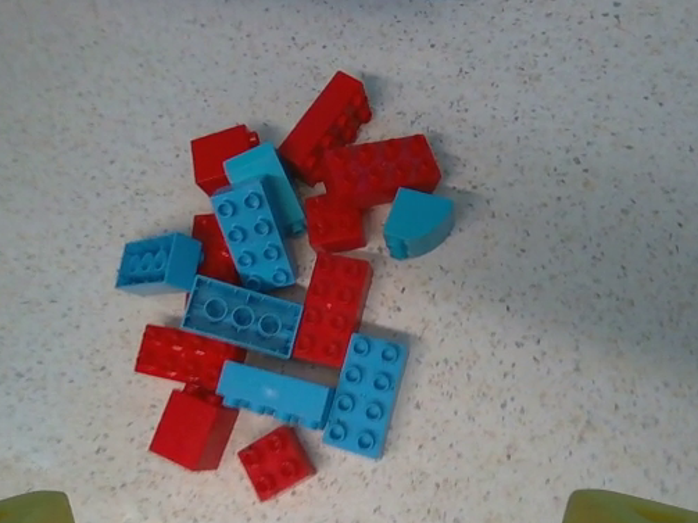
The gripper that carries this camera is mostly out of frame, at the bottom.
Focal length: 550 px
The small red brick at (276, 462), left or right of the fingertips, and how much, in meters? left: 0.020 meters
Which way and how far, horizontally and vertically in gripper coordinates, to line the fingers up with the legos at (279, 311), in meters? left: 0.020 meters / down: 0.068 meters
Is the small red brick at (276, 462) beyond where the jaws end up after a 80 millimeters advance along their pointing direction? yes
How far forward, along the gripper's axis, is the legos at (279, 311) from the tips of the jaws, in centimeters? 22.3 centimeters
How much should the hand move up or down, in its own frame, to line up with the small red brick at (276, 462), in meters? down: 0.133 meters
